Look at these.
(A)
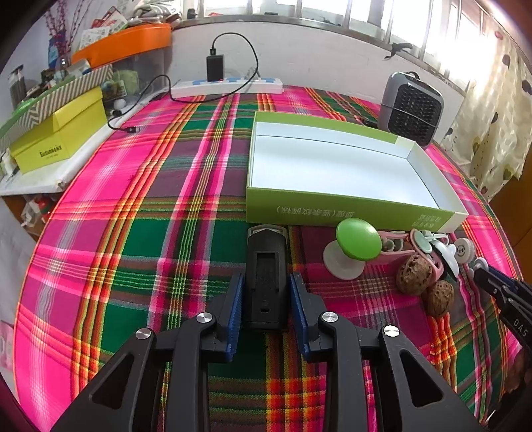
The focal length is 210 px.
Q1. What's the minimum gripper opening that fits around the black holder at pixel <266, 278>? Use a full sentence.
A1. The true width of the black holder at pixel <266, 278> is 0.024 metres.

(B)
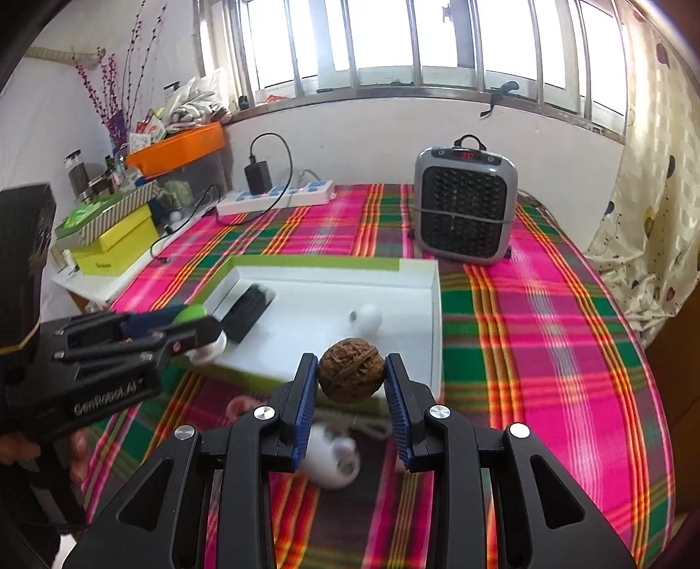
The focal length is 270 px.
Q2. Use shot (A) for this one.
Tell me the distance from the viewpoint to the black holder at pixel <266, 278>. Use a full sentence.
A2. The camera is separated from the black holder at pixel <266, 278> by 0.110 metres.

